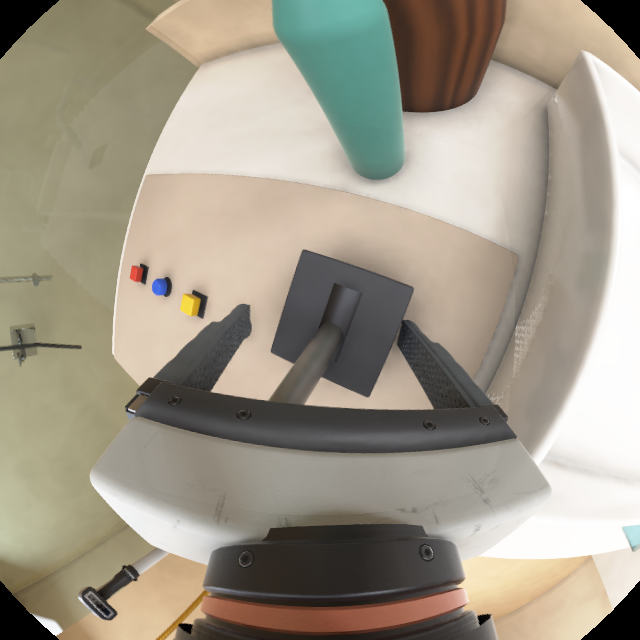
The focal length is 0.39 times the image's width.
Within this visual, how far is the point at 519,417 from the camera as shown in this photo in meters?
0.131

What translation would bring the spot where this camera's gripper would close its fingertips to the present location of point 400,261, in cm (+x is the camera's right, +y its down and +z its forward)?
(7.1, -6.0, 1.5)

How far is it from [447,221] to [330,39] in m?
0.192

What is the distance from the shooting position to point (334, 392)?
25.8 centimetres

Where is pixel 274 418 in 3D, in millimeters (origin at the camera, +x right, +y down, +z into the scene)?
(-14, 29, 69)

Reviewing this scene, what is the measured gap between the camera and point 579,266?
0.104 meters

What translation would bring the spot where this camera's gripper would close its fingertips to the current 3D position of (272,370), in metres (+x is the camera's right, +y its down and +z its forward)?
(-0.060, 0.054, 0.072)

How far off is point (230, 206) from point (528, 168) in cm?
35.9

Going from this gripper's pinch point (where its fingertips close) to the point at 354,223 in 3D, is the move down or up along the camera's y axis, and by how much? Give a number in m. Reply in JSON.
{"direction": "up", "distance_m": 0.100}

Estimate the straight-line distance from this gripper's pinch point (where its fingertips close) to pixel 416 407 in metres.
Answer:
0.129

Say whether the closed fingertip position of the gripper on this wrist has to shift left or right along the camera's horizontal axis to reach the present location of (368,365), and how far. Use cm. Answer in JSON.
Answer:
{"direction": "right", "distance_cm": 3.1}

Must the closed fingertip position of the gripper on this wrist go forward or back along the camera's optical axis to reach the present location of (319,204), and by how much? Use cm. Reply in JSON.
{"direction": "forward", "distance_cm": 3.5}

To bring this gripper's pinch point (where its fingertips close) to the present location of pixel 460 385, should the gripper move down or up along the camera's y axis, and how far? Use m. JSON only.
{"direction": "down", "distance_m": 0.030}

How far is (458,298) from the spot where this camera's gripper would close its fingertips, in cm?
12.8

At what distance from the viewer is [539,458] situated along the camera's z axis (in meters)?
0.094

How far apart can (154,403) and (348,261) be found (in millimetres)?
211

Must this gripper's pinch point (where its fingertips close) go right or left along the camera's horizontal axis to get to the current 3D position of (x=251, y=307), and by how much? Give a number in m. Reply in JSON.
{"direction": "left", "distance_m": 0.084}

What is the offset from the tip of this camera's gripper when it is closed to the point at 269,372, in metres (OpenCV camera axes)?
(-0.064, 0.057, 0.073)

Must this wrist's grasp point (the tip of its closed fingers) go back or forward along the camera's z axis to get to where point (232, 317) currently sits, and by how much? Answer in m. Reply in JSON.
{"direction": "back", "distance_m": 0.039}

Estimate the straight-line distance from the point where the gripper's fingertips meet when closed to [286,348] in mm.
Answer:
38
